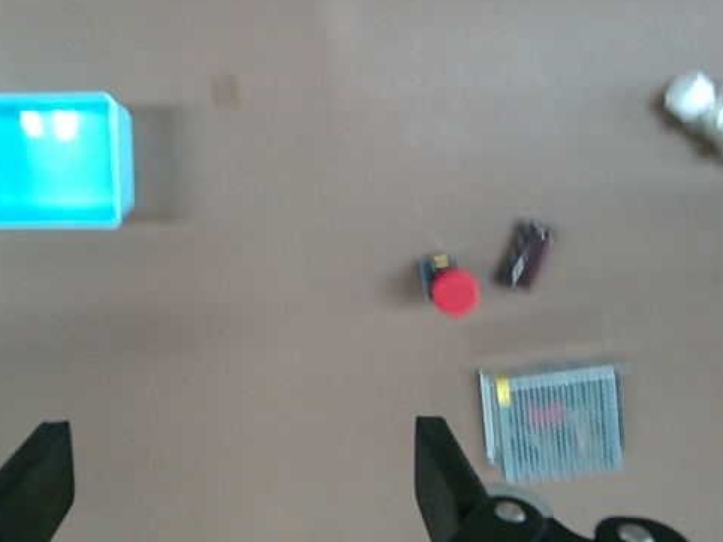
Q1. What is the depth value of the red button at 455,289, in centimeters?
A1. It's about 48.1 centimeters away.

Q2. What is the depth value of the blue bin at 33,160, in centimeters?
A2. It's about 54.9 centimeters away.

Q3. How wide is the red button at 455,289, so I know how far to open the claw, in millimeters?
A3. 38 millimeters

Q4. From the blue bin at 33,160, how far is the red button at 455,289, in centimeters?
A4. My estimate is 40.2 centimeters.

